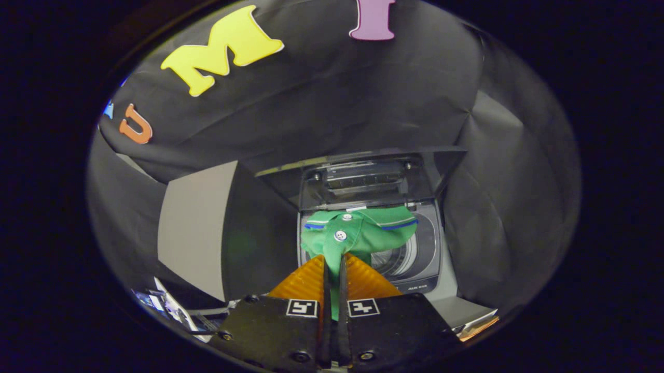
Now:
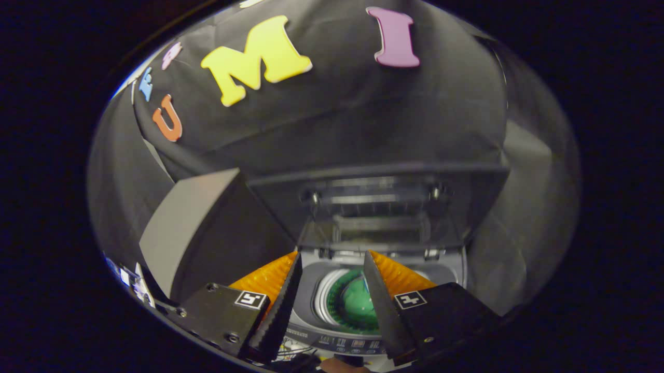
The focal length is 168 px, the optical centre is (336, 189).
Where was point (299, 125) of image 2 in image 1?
[273, 99]
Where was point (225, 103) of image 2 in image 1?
[193, 94]
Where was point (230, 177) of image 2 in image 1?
[233, 170]
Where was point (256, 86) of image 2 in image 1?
[225, 72]
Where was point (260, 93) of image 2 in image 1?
[230, 78]
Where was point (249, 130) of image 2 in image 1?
[223, 113]
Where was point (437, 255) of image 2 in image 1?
[414, 206]
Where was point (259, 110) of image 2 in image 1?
[230, 93]
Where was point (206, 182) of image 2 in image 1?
[206, 178]
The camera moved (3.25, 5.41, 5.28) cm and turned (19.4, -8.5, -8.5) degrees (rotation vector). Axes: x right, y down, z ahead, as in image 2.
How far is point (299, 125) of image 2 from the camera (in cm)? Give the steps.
Match in image 1: (273, 99)
Lens distortion: too large to triangulate
Depth ≈ 51.7 cm
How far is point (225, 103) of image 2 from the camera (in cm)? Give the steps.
Match in image 1: (193, 94)
Lens distortion: too large to triangulate
Depth ≈ 40.8 cm
